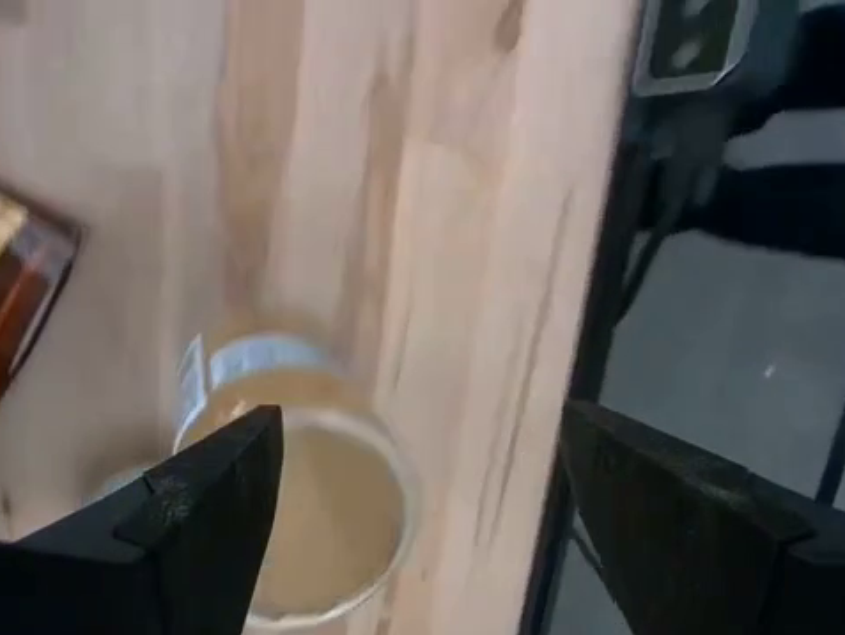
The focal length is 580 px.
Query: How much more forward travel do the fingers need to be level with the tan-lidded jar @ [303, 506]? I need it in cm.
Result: 1.4 cm
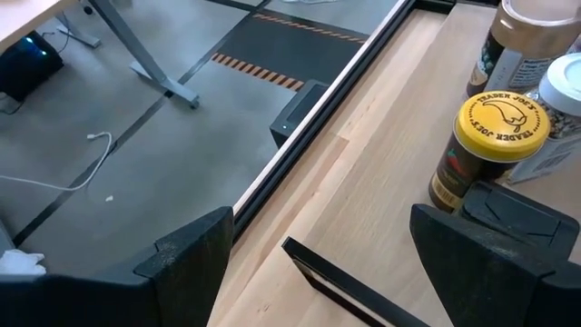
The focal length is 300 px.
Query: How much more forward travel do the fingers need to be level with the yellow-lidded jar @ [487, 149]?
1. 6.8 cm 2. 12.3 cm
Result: 1. 6.8 cm
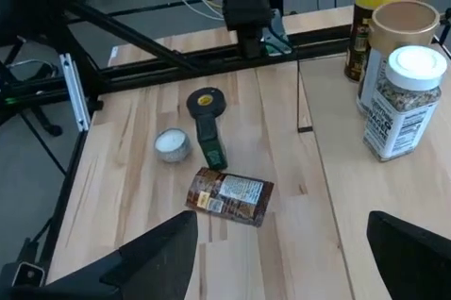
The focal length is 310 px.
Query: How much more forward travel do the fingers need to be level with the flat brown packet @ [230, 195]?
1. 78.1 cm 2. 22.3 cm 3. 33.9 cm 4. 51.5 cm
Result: 3. 33.9 cm
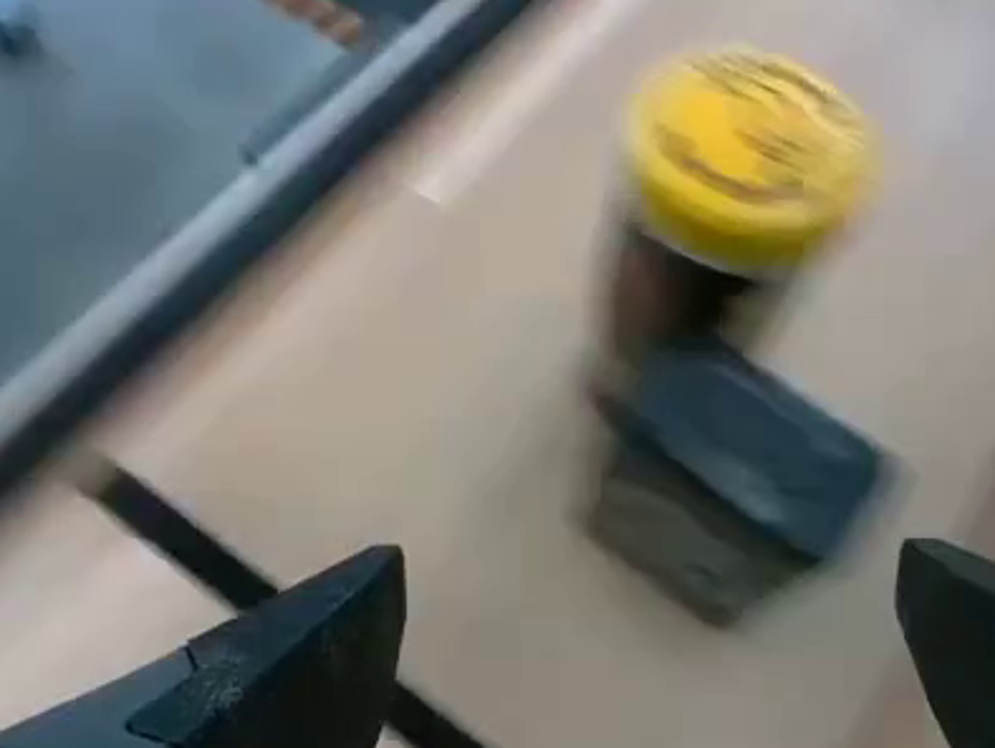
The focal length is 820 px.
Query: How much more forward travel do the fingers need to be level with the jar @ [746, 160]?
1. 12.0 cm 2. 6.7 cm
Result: 2. 6.7 cm
